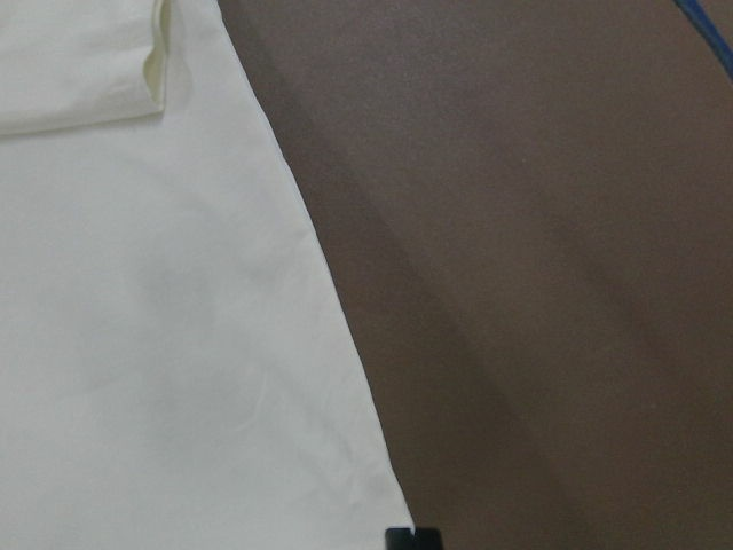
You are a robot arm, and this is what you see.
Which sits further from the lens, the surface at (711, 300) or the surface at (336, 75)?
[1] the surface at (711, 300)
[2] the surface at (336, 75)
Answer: 2
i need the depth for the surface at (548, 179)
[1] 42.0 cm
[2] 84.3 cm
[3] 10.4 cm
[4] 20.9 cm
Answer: 4
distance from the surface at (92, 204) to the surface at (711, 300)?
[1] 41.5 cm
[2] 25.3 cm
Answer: 2
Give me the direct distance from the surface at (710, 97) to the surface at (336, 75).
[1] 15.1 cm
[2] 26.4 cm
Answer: 1
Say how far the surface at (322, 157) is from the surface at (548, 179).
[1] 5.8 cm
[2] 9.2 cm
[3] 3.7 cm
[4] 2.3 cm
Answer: 2
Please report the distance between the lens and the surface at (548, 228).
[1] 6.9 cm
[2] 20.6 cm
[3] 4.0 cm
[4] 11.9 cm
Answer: 2
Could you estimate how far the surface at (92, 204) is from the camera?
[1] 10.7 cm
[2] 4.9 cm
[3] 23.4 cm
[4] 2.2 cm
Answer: 3
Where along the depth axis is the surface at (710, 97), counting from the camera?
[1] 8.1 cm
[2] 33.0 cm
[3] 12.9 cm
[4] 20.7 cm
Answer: 4
